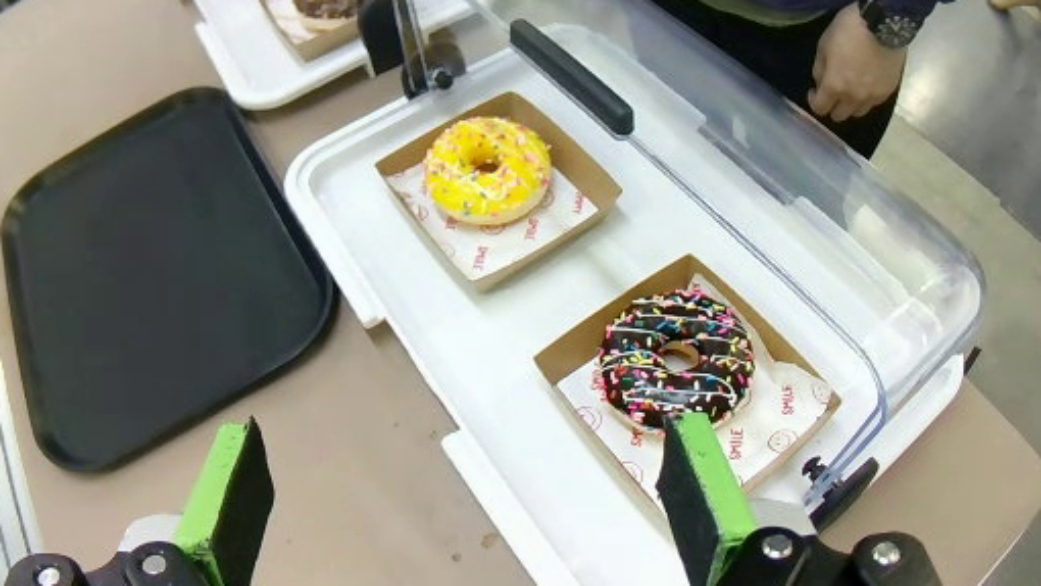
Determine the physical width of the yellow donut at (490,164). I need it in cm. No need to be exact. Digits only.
9
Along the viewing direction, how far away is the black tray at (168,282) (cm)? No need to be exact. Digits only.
54
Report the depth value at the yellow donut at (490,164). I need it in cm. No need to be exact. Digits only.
55
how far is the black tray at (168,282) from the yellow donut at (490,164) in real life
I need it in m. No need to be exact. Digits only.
0.27
